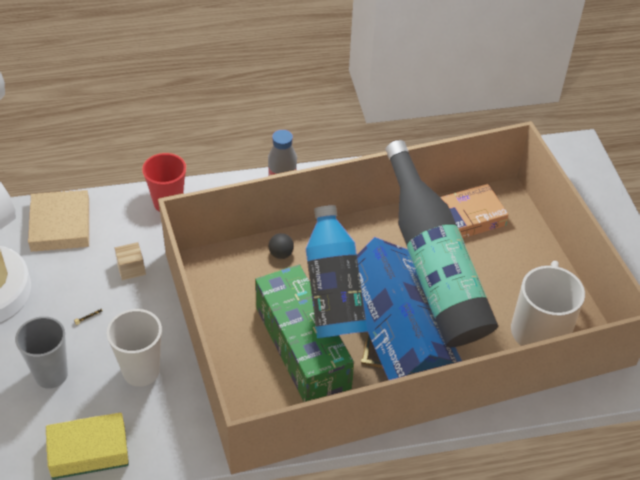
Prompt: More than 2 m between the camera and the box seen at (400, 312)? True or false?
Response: false

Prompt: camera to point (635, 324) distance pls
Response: Point (635, 324) is at a depth of 1.43 m.

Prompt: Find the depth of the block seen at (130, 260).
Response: The block seen at (130, 260) has a depth from the camera of 1.58 m.

